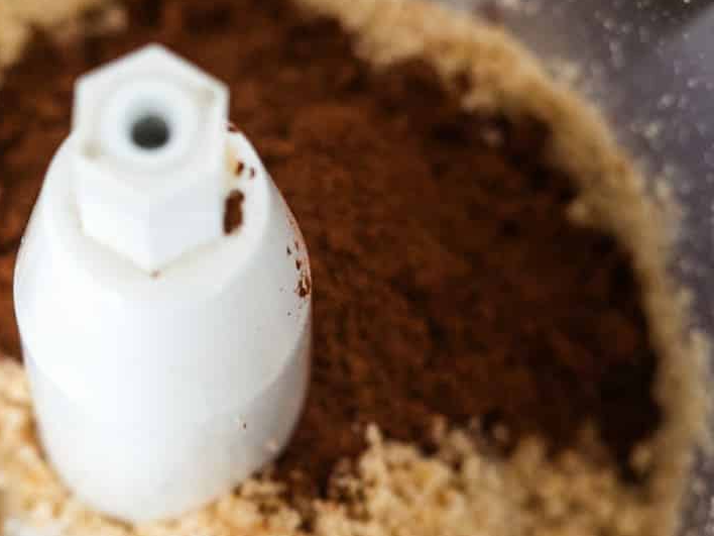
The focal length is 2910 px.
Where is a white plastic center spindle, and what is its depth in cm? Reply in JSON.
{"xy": [161, 295], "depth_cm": 37.9}
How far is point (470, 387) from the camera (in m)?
0.428
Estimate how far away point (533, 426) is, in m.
0.432
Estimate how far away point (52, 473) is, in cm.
43.4
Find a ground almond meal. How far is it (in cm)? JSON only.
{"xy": [402, 438], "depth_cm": 42.2}
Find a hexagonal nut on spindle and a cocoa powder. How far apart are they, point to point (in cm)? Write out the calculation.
Hexagonal nut on spindle: at (150, 156), depth ≈ 36.7 cm
Cocoa powder: at (370, 218), depth ≈ 42.6 cm
Gap in the image plane ≈ 3.3 cm
Depth gap = 42.6 − 36.7 = 5.9 cm
Straight-line distance = √(gap in the image plane² + depth gap²) = √(3.3² + 5.9²) = 6.8 cm
